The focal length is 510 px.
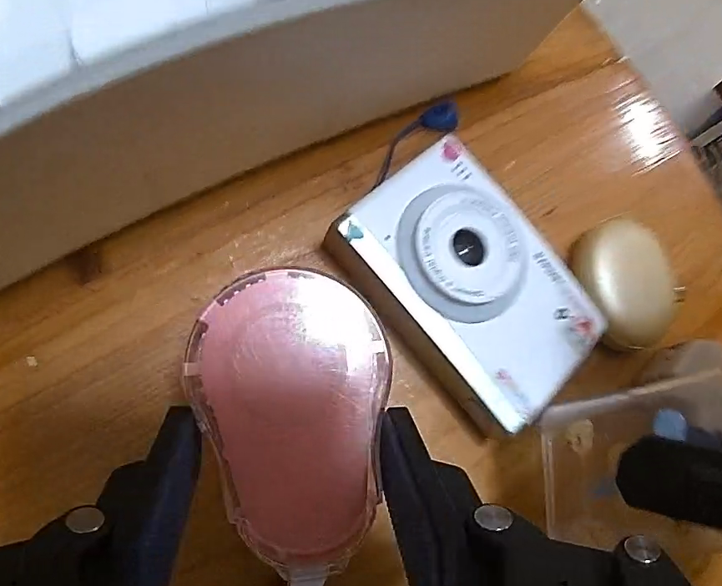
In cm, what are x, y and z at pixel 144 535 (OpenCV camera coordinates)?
(-3.4, 4.0, 7.1)

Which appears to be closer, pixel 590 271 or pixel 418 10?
pixel 418 10

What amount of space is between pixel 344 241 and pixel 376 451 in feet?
0.215

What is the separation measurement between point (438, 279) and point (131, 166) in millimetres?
90

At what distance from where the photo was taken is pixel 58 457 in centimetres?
13.2

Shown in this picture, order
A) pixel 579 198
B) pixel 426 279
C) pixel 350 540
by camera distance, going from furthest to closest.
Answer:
1. pixel 579 198
2. pixel 426 279
3. pixel 350 540

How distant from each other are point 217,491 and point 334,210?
0.324 ft

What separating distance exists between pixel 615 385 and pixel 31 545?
194 mm

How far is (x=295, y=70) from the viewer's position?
116 millimetres

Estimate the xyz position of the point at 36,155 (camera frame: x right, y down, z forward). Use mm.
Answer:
(-65, -29, 87)

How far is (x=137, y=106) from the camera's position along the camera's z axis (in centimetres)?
9.3

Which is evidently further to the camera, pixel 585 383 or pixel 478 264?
pixel 585 383

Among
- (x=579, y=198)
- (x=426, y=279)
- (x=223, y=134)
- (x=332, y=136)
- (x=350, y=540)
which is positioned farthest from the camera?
(x=579, y=198)

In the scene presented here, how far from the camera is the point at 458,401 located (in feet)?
0.531

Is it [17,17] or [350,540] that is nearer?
[350,540]

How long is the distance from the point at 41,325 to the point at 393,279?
0.366 ft

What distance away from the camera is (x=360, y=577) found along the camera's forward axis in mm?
145

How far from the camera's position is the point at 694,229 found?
0.216 m

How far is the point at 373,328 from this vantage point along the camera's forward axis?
0.122 metres

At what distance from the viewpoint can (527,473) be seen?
0.543 ft

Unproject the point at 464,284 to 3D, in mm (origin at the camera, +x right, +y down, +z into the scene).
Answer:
(31, -3, 149)

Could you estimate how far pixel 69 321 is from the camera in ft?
0.468

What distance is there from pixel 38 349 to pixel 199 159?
7.9 cm
